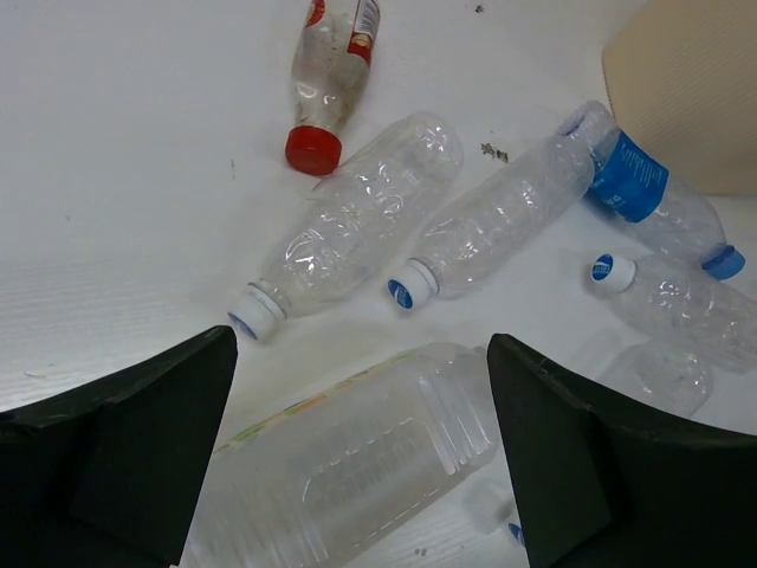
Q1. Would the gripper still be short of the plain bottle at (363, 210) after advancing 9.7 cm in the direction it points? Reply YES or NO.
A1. YES.

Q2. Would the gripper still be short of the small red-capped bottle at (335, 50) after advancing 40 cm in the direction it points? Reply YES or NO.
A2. NO.

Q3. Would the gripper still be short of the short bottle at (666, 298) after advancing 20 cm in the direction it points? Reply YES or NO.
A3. NO.

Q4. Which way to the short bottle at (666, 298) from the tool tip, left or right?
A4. Right, as far as I can tell.

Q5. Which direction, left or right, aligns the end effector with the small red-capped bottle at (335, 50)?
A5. The answer is left.

